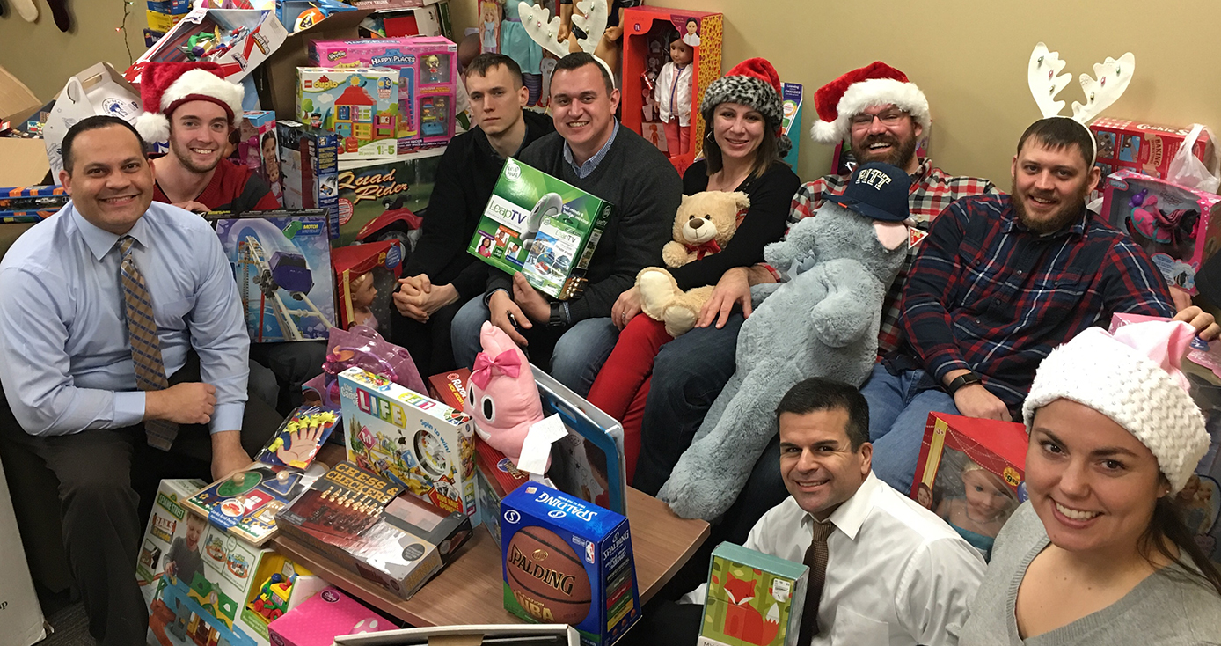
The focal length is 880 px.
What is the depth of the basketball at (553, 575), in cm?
161.3
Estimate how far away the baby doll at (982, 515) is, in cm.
190.5
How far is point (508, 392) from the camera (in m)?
1.84
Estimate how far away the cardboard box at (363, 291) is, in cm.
327.5
